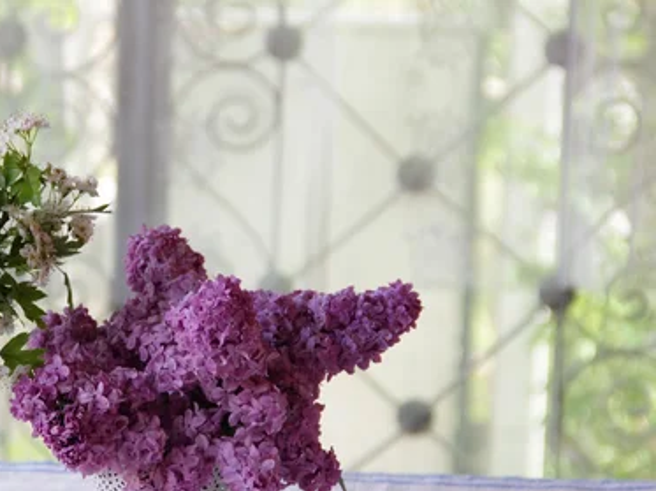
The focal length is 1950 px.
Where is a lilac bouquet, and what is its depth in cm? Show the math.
Position in the image: (204, 381)
Endpoints: (11, 405), (412, 328)
Apparent size = √((412 - 11)² + (405 - 328)²) = 408 px
Physical size ≈ 29.1 cm
Distance from the camera = focal length · physical size / apparent size = 1950 · 29.1 / 408 = 139.1 cm
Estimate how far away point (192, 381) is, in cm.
139.5
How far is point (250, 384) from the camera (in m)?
1.374
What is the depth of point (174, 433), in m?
1.408
